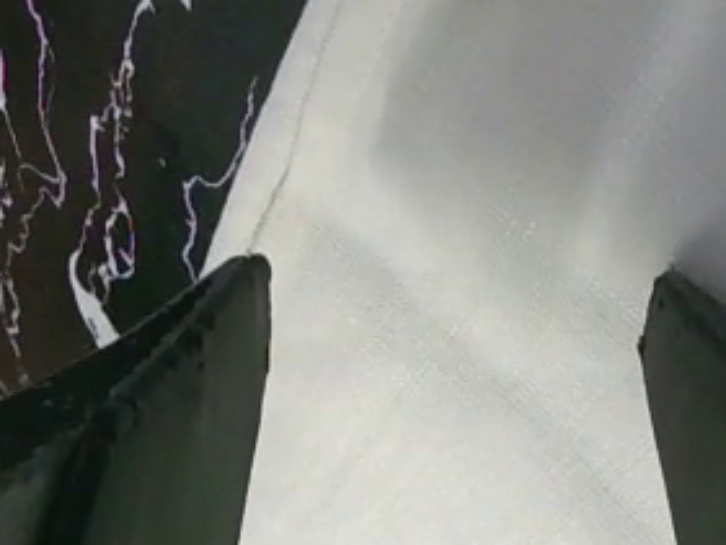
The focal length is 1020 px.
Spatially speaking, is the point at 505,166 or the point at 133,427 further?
the point at 505,166

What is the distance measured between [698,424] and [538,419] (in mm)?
70

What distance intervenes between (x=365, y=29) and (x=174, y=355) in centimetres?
8.0

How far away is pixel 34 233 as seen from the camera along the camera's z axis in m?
0.292

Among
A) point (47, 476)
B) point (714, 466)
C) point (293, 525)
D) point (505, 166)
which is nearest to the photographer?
point (47, 476)

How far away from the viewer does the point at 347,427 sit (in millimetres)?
226

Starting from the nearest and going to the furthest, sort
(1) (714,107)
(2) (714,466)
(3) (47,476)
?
(3) (47,476), (2) (714,466), (1) (714,107)

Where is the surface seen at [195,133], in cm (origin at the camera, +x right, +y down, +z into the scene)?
(-3.5, -3.0, 21.8)

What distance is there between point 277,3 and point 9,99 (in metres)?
0.114

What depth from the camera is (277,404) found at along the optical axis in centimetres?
24.3

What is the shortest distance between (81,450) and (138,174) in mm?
162

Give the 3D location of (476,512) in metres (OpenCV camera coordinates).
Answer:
(0.023, 0.047, 0.207)

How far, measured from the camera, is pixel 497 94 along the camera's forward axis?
15.4 cm

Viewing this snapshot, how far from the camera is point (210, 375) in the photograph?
0.121m

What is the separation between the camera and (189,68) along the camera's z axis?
0.686 feet

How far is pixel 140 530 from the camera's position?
0.098 m

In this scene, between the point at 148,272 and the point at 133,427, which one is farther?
the point at 148,272

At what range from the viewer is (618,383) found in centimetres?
16.4

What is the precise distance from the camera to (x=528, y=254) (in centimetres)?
16.5

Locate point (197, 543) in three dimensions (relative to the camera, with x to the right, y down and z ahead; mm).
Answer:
(-18, 29, 117)

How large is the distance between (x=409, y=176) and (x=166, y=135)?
0.073 metres

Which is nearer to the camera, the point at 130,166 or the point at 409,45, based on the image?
the point at 409,45

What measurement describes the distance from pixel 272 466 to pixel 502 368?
9.4cm
